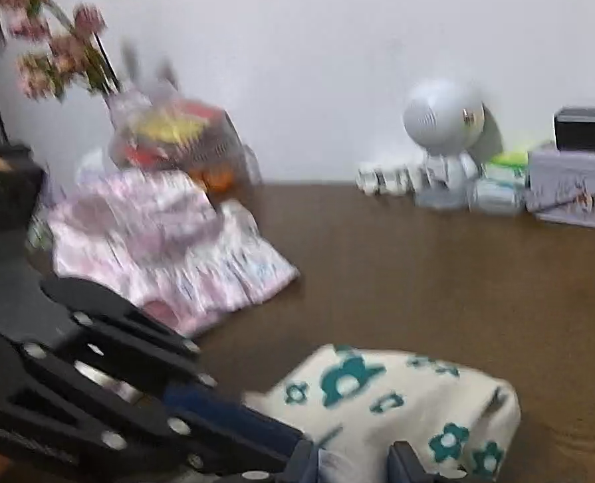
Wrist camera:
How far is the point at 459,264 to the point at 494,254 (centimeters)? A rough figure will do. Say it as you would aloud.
Three centimetres
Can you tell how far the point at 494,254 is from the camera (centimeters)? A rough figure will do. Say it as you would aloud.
Thirty-six centimetres
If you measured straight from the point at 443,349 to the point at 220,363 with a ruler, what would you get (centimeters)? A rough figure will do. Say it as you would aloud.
Fifteen centimetres
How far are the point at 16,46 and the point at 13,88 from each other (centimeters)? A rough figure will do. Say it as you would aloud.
Thirty-seven centimetres
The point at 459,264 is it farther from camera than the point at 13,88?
No
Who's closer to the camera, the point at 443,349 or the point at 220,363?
The point at 443,349
